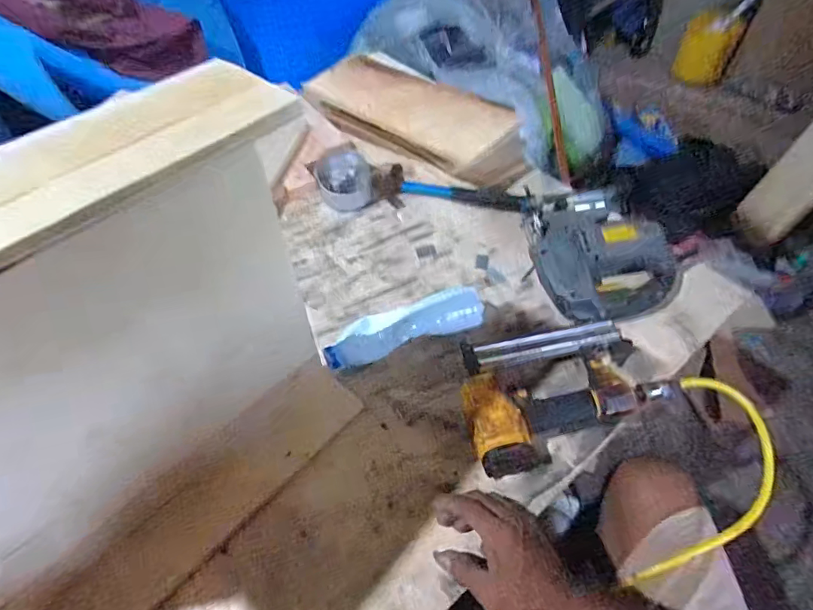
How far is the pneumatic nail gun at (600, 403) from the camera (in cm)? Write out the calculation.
Endpoints: (470, 438), (677, 388)
Real size ≈ 25.6 cm
Size in the image = √((677 - 470)² + (438 - 388)²) = 213 px
Focal length ≈ 470 px
Depth = focal length × real size / size in the image = 470 × 25.6 / 213 = 56.5 cm
